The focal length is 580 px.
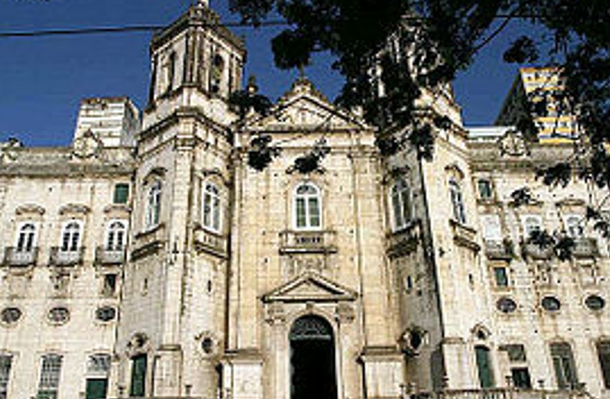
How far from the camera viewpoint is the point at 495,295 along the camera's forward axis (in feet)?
92.9

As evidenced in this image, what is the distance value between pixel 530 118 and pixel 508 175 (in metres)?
20.3

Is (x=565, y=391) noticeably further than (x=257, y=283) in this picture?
No

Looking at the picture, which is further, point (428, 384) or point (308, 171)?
point (428, 384)

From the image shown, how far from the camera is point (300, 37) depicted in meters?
11.4

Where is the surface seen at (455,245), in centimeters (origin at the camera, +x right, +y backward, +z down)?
(660, -2544, 200)

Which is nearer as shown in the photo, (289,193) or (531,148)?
(289,193)

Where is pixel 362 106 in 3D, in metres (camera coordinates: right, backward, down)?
(1.27, -12.83, -2.05)

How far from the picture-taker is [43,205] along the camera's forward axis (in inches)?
1180

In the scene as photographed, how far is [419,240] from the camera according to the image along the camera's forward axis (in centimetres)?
2520

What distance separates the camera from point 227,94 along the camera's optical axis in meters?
31.2

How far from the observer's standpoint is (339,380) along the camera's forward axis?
23453 mm

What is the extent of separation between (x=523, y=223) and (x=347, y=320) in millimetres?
12017

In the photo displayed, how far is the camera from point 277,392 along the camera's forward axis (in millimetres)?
23242

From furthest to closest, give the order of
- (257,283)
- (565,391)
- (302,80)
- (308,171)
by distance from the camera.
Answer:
(302,80)
(257,283)
(565,391)
(308,171)

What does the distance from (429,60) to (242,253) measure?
631 inches

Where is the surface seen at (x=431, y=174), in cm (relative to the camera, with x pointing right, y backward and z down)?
(573, -2632, -115)

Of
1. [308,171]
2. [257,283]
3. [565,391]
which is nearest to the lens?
[308,171]

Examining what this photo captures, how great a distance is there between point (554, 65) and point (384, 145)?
13.1 ft

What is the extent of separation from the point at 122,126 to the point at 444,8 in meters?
45.6

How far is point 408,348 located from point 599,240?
1300 centimetres

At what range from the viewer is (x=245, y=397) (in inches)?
902

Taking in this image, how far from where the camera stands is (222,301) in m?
25.7
